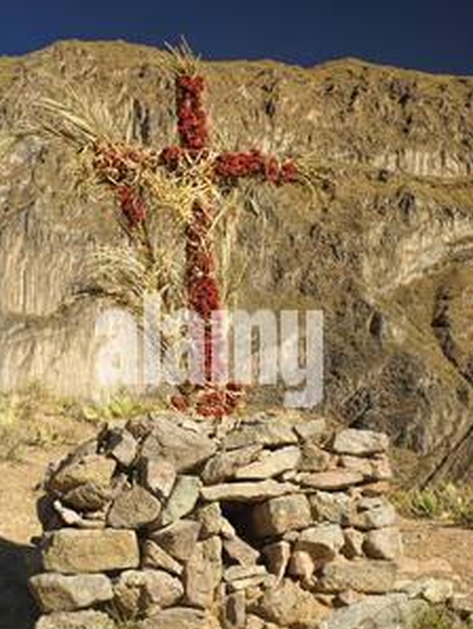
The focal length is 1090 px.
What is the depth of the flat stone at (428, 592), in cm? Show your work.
Opposite edges: (401, 587), (454, 593)
Physical span ≈ 35.9 cm
Span in the image = sqrt((454 - 401)^2 + (593 - 587)^2) = 53 px
Distance = focal length * physical span / span in the image = 1090 * 35.9 / 53 = 738.3 cm
